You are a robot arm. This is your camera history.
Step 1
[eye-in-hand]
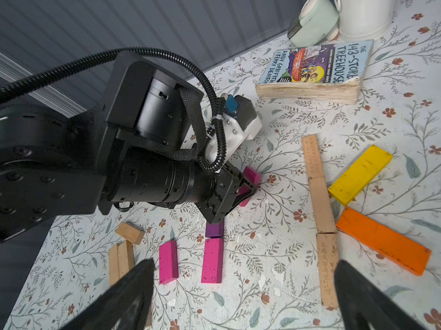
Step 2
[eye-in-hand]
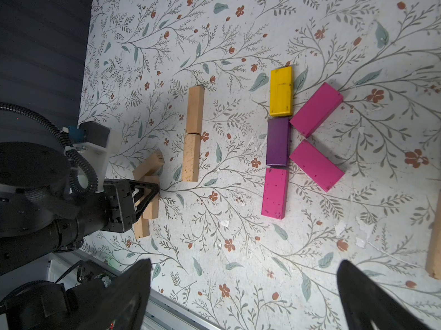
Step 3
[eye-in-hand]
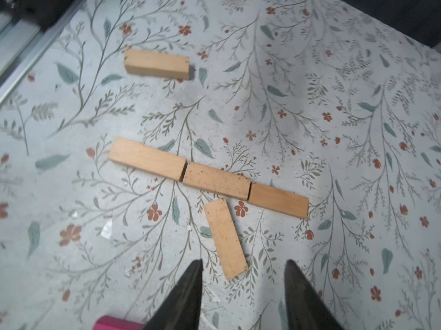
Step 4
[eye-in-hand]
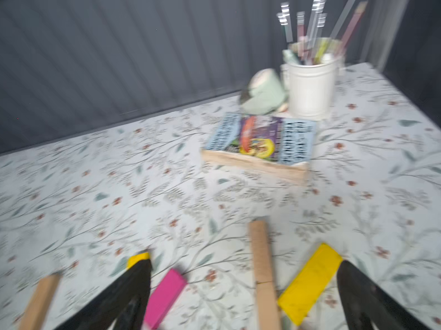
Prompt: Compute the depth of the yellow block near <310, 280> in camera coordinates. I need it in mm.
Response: 224 mm.

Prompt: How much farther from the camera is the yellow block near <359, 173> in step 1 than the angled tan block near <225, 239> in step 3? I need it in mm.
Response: 62 mm.

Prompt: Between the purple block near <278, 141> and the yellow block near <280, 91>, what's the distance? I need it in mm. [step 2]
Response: 64 mm.

